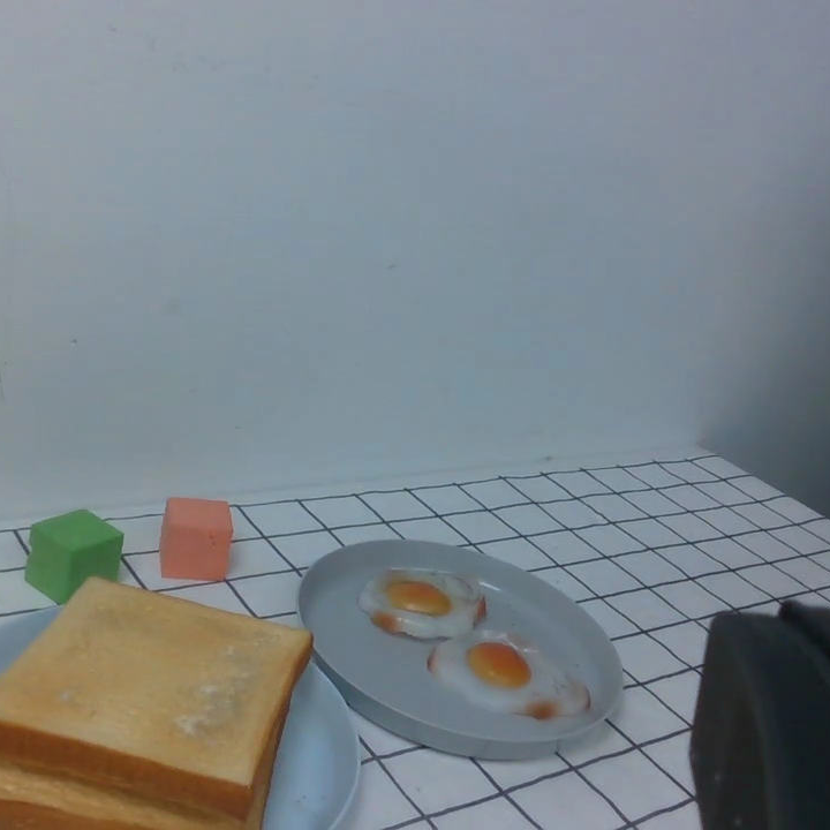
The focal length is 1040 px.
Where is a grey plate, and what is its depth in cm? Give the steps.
Location: (371, 661)
Edges: (300, 588), (613, 713)
Span in pixels = √((613 − 300)² + (713 − 588)²) = 337 px
Physical span ≈ 18.6 cm
Distance = focal length × physical span / span in pixels = 1040 × 18.6 / 337 = 57.4 cm
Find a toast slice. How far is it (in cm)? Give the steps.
Location: (141, 699)
Edges: (17, 660), (276, 726)
Span in pixels = √((276 − 17)² + (726 − 660)²) = 267 px
Physical span ≈ 11.2 cm
Distance = focal length × physical span / span in pixels = 1040 × 11.2 / 267 = 43.6 cm
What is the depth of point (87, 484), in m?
0.65
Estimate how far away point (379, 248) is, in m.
0.70
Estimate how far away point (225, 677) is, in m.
0.46
